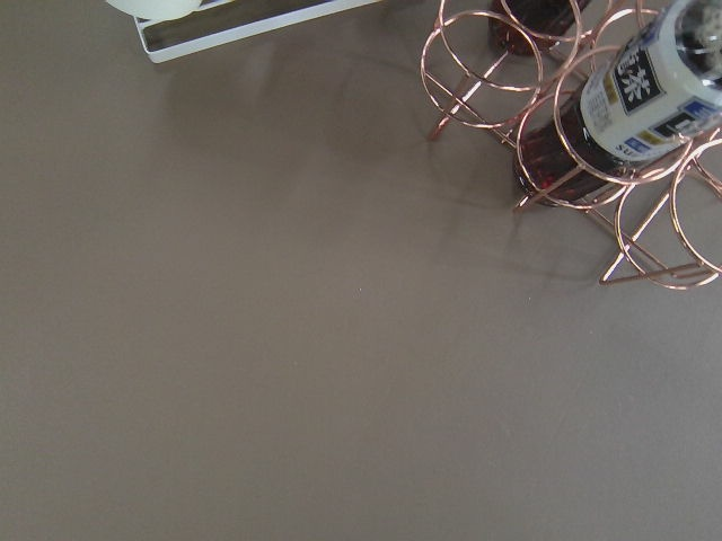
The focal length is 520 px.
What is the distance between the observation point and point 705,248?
0.426 meters

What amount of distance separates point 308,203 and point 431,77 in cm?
14.4

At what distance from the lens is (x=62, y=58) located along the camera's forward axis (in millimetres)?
406

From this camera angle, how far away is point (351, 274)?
0.403 meters

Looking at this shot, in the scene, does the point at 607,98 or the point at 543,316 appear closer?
the point at 607,98

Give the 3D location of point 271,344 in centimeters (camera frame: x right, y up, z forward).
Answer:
(-6.7, -5.3, 39.3)

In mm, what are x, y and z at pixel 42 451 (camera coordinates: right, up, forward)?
(-227, -127, 372)

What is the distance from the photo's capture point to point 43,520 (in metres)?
0.366

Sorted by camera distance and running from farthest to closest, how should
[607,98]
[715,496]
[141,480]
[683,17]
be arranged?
[715,496] > [141,480] > [607,98] > [683,17]

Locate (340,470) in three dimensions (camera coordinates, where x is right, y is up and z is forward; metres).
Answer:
(-0.016, -0.145, 0.386)

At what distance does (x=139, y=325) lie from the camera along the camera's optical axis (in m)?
0.387

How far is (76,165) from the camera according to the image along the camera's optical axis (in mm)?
398

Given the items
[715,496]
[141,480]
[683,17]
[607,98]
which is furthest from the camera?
[715,496]

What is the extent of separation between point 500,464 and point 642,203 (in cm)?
23.9

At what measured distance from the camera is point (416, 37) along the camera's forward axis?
1.411ft

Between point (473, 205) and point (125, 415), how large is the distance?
305 mm

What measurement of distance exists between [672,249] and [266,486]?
1.207 feet

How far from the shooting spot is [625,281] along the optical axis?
1.371 ft

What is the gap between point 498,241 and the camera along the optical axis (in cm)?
41.5

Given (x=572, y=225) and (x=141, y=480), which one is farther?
(x=572, y=225)

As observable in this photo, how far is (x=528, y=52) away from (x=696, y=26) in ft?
0.667

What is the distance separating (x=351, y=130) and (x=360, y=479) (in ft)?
0.878

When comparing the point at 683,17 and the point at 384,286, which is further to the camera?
the point at 384,286
